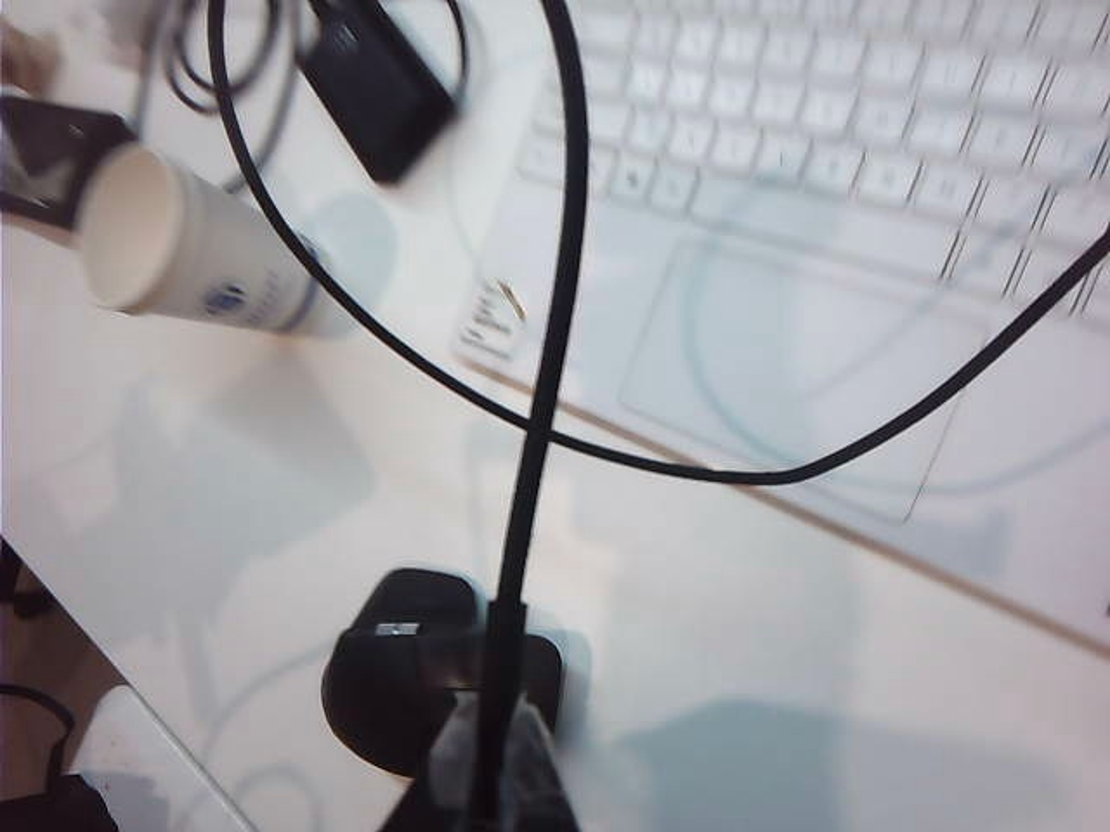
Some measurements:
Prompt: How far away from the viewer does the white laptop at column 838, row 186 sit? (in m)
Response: about 0.276 metres

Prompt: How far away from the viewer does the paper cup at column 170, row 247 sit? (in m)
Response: about 0.332 metres

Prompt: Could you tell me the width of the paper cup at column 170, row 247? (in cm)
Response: about 6.0 centimetres

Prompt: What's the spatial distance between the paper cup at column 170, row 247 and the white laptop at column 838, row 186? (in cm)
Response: about 26.6 centimetres

